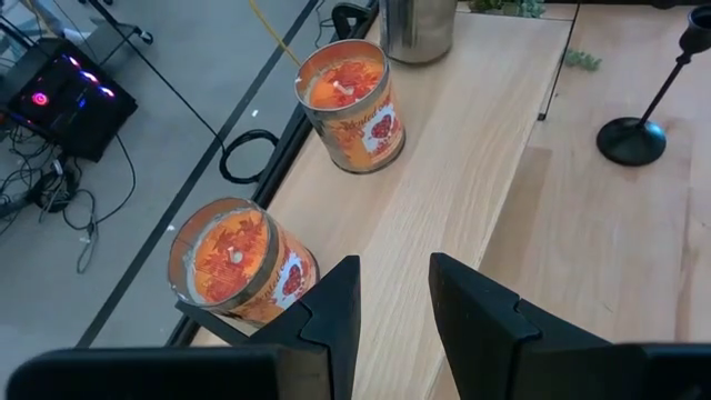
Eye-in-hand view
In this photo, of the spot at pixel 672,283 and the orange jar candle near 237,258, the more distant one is the spot at pixel 672,283.
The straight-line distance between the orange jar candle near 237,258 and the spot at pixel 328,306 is 19 cm.
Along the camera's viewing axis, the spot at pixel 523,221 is 43 cm out.
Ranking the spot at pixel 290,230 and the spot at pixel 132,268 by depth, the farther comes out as the spot at pixel 132,268.
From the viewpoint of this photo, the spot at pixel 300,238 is 32 cm away.
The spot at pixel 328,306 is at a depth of 7 cm.
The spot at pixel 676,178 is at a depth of 40 cm.
